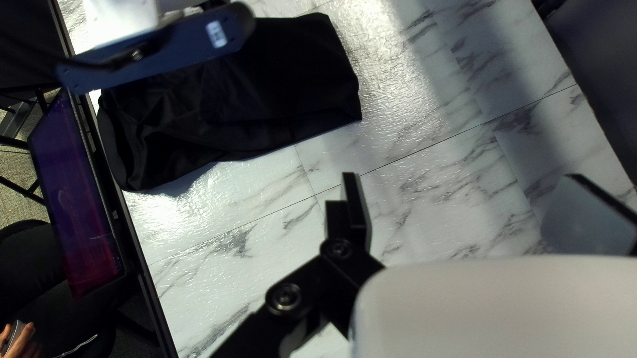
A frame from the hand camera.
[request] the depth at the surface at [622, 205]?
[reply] 12.0 centimeters from the camera.
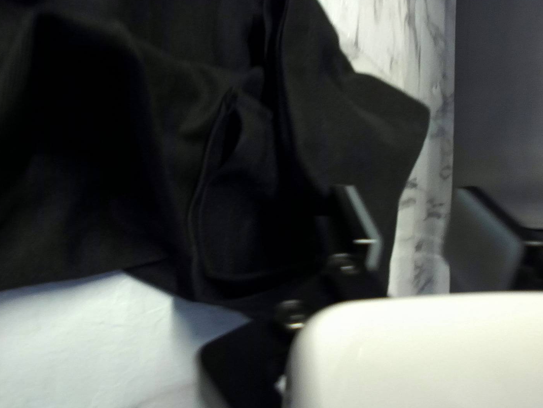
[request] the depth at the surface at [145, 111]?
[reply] 11.5 centimeters from the camera.
